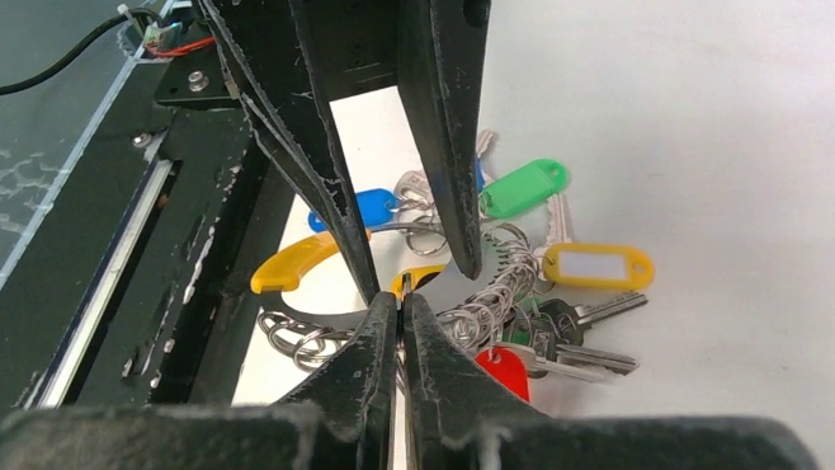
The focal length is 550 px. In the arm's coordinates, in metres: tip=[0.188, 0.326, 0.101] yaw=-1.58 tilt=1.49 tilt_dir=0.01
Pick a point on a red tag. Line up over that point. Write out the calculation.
Red tag: at (504, 356)
Going straight down, the gripper lands at: (450, 409)
Gap right in the picture: about 0.025 m
Gap up in the picture: about 0.013 m
Picture right, in the arm's axes = (cos(yaw), sin(yaw)) = (cos(-1.58), sin(-1.58)) = (-0.009, -1.000)
Picture up, in the arm's axes = (-sin(yaw), cos(yaw)) = (1.000, -0.009)
Move = gap right * picture right + gap up * picture up = 0.025 * (-0.009, -1.000) + 0.013 * (1.000, -0.009) = (0.013, -0.025) m
Goal = tip + move = (0.188, 0.326) + (0.013, -0.025) = (0.201, 0.301) m
Length of the move = sqrt(0.013^2 + (-0.025)^2) = 0.028 m
Lined up before the move (within 0.02 m)? 0.028 >= 0.02, so no
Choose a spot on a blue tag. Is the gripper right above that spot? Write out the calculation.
Blue tag: at (377, 200)
Going straight down, the gripper lands at: (450, 409)
Gap right in the picture: about -0.030 m
Gap up in the picture: about 0.106 m
Picture right, in the arm's axes = (cos(yaw), sin(yaw)) = (cos(-1.58), sin(-1.58)) = (-0.009, -1.000)
Picture up, in the arm's axes = (-sin(yaw), cos(yaw)) = (1.000, -0.009)
Move = gap right * picture right + gap up * picture up = -0.030 * (-0.009, -1.000) + 0.106 * (1.000, -0.009) = (0.106, 0.029) m
Goal = tip + move = (0.188, 0.326) + (0.106, 0.029) = (0.294, 0.355) m
Length of the move = sqrt(0.106^2 + 0.029^2) = 0.110 m
Lined up (within 0.02 m)? 0.110 >= 0.02, so no
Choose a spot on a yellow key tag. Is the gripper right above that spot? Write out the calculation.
Yellow key tag: at (586, 266)
Going straight down, the gripper lands at: (450, 409)
Gap right in the picture: about 0.066 m
Gap up in the picture: about 0.062 m
Picture right, in the arm's axes = (cos(yaw), sin(yaw)) = (cos(-1.58), sin(-1.58)) = (-0.009, -1.000)
Picture up, in the arm's axes = (-sin(yaw), cos(yaw)) = (1.000, -0.009)
Move = gap right * picture right + gap up * picture up = 0.066 * (-0.009, -1.000) + 0.062 * (1.000, -0.009) = (0.061, -0.067) m
Goal = tip + move = (0.188, 0.326) + (0.061, -0.067) = (0.249, 0.259) m
Length of the move = sqrt(0.061^2 + (-0.067)^2) = 0.091 m
Lined up (within 0.02 m)? 0.091 >= 0.02, so no
